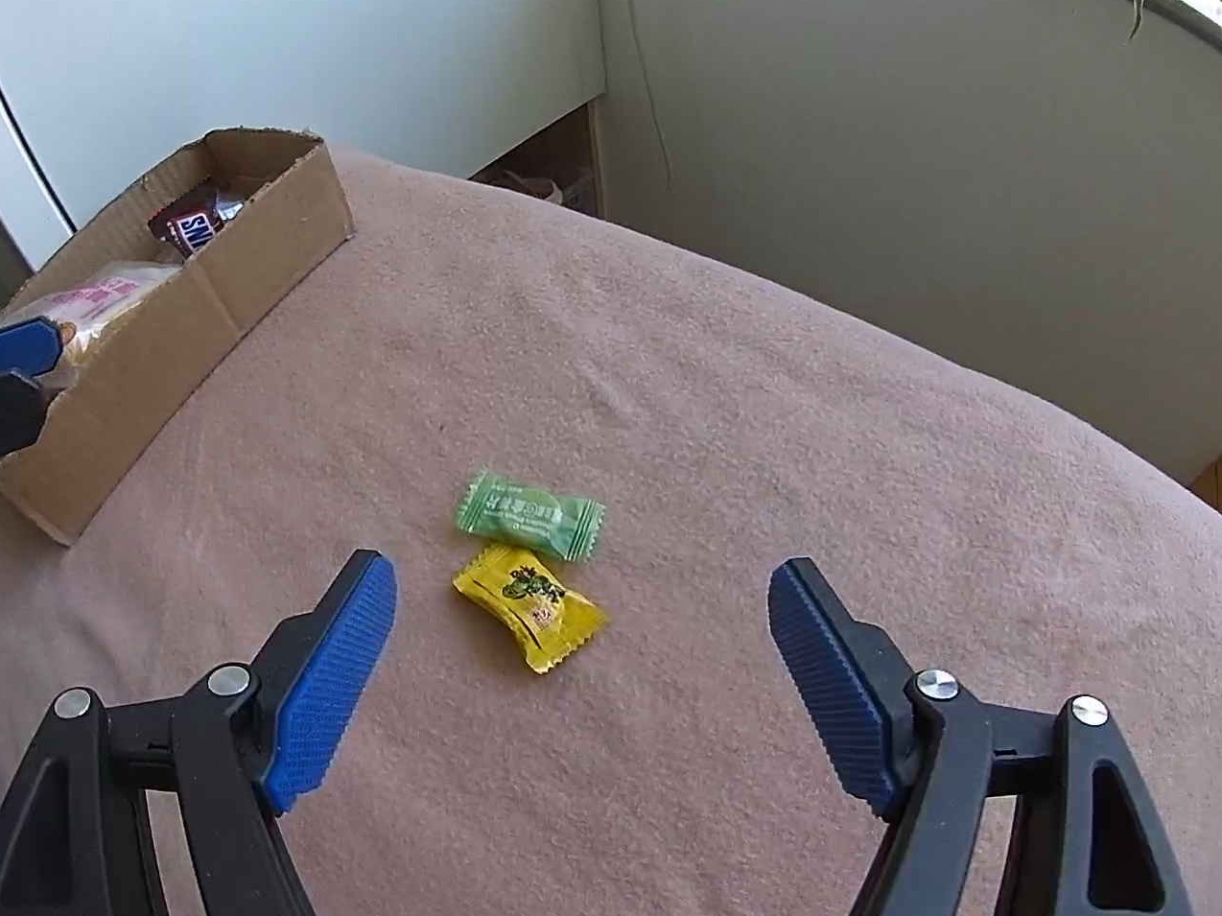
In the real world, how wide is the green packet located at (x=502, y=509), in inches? About 0.8in.
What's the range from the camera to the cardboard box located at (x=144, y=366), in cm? About 22.2cm.
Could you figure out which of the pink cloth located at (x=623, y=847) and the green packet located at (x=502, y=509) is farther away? The green packet.
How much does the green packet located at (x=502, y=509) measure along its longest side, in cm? About 4.7cm.
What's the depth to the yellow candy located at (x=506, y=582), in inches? About 7.0in.
